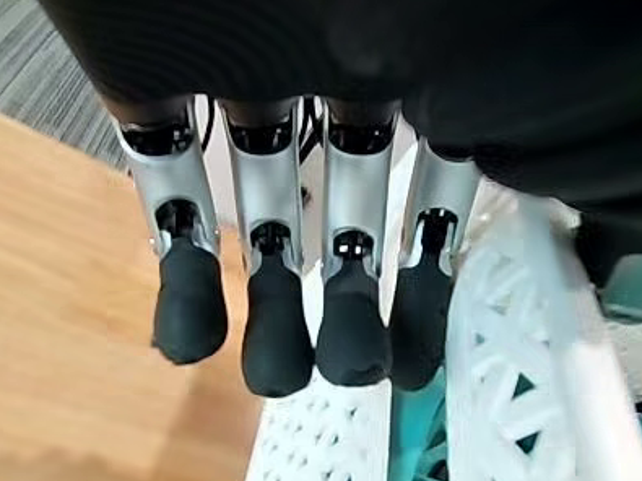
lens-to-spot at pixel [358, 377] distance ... 10.0 centimeters
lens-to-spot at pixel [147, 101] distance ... 8.2 centimeters
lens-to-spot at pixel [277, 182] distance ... 13.3 centimeters
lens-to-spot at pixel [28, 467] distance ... 23.1 centimeters
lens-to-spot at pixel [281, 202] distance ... 13.6 centimeters
